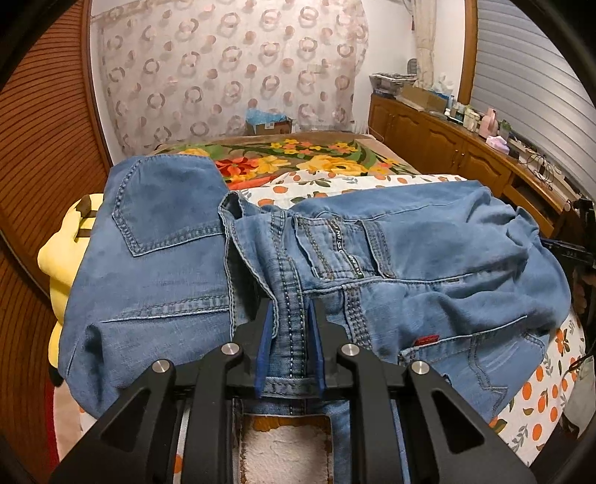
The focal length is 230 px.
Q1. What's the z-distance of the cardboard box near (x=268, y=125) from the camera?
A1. ~151.9 cm

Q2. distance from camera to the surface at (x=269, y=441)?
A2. ~9.8 cm

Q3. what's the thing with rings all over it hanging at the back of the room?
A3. it's a pale curtain with a ring pattern.

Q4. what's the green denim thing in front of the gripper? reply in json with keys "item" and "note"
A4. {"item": "denim clothing", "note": "it's blue, not green"}

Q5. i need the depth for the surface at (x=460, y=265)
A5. ~15.8 cm

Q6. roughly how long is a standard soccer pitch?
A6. about 105 metres

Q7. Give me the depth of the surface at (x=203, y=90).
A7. ~136.6 cm

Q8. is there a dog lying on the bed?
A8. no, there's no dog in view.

